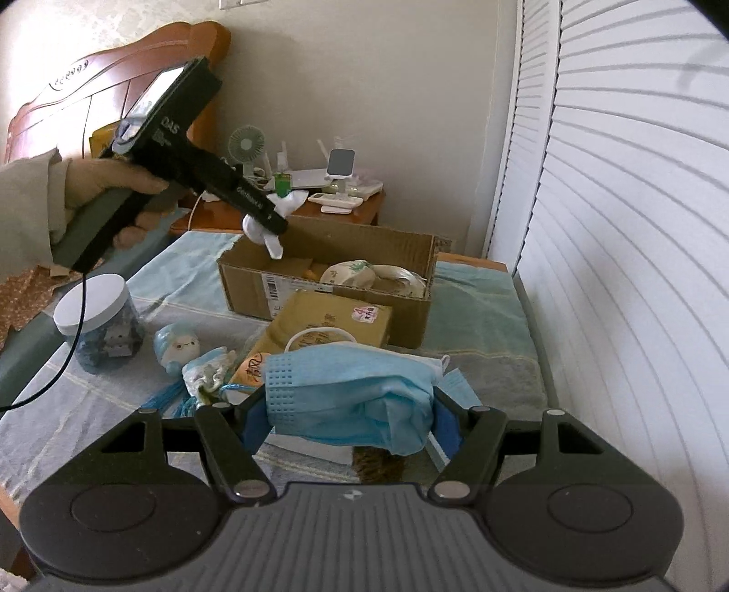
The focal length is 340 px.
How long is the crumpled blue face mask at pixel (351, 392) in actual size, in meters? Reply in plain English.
The real-world length of the crumpled blue face mask at pixel (351, 392) comes to approximately 0.060m.
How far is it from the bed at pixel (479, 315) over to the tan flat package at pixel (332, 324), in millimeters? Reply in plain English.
The tan flat package at pixel (332, 324) lies at a distance from the bed at pixel (479, 315) of about 198mm.
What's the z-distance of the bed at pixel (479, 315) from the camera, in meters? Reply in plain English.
Seen from the camera, the bed at pixel (479, 315) lies at a depth of 0.384m.
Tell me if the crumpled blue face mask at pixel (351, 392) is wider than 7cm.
no
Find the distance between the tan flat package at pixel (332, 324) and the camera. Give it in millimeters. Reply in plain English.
The camera sees the tan flat package at pixel (332, 324) at a depth of 278mm.
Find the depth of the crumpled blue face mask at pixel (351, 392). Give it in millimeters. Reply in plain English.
Relative to the camera, the crumpled blue face mask at pixel (351, 392) sits at a depth of 115mm.
